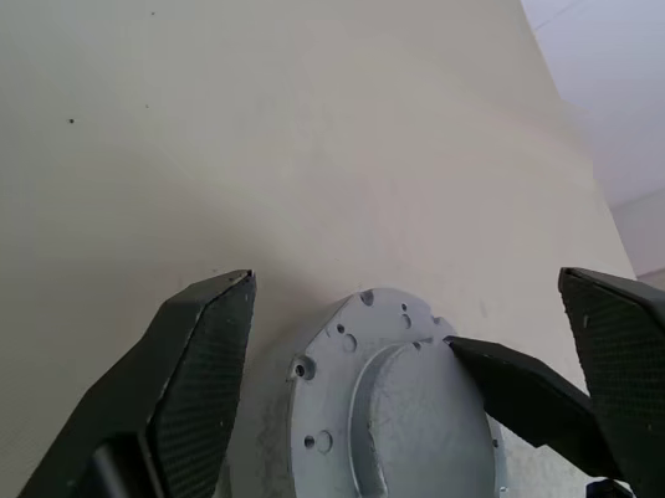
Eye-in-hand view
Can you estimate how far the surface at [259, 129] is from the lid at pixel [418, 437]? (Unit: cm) about 12.5 centimetres
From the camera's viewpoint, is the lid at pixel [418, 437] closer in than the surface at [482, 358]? yes
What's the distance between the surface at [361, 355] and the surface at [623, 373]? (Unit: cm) about 6.5 centimetres
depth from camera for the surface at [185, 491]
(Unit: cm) about 6.8 centimetres
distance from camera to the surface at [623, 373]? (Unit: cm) about 7.8 centimetres
